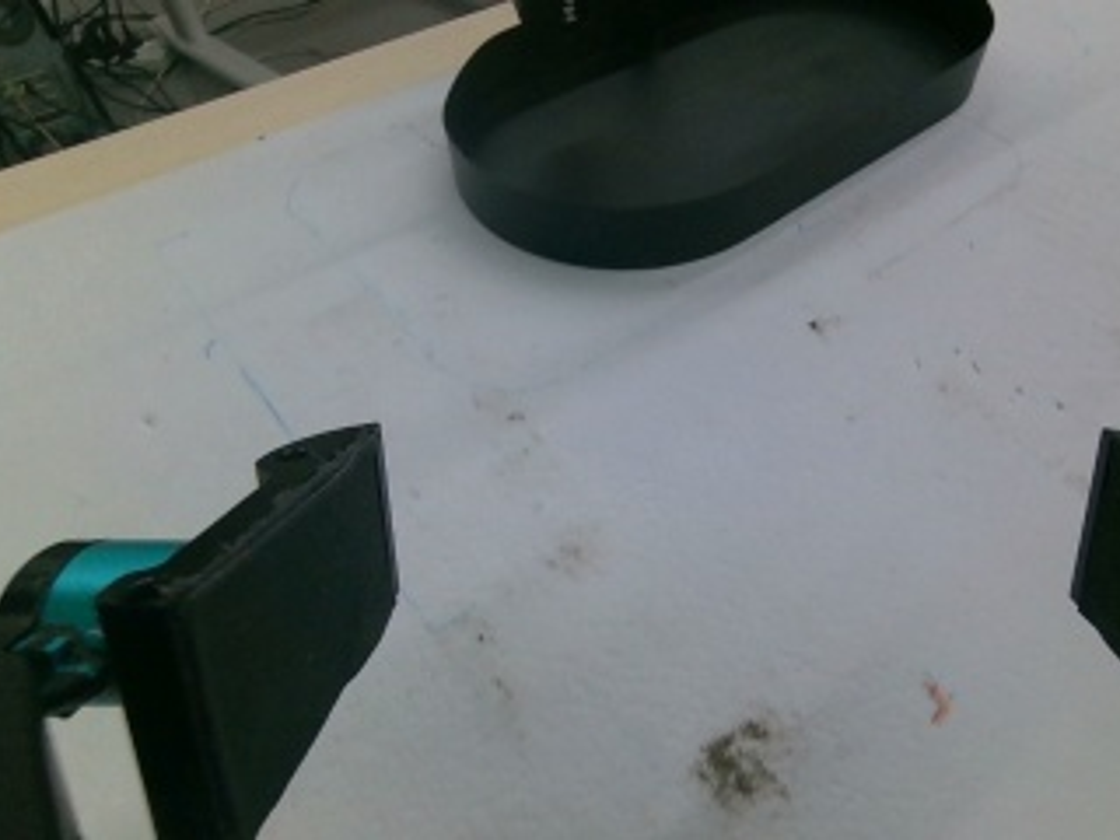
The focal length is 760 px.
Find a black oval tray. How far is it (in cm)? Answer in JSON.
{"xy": [649, 127], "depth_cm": 36.0}
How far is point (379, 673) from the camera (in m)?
0.202
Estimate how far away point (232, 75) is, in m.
1.462
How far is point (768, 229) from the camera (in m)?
0.318
